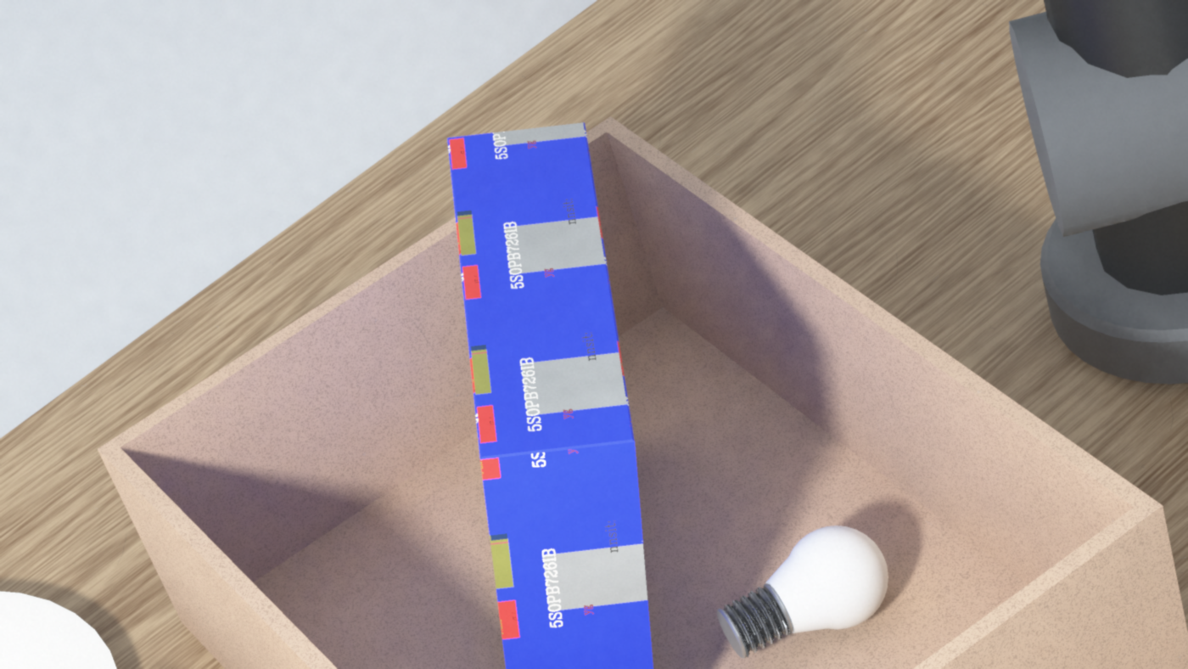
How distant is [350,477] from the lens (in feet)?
5.378

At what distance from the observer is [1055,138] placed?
1.500 meters

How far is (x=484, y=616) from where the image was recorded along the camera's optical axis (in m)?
1.577

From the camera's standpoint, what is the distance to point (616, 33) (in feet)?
6.223

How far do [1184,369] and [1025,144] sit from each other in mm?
210

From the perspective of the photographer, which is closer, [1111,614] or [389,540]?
[1111,614]

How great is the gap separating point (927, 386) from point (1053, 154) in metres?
0.122

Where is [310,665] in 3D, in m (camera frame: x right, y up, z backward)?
(-0.120, -0.139, -1.414)

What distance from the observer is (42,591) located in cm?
167.2

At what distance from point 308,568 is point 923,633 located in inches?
12.44

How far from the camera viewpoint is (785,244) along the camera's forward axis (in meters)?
1.537

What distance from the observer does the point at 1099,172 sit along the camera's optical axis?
4.940 ft

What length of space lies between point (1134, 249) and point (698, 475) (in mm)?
234

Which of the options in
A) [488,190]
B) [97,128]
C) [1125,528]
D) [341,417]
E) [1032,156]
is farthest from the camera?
[97,128]

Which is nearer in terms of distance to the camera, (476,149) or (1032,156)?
(476,149)

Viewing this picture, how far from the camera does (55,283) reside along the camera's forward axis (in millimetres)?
3006

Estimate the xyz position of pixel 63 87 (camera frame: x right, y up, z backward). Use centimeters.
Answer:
(-51.2, 23.9, -323.3)
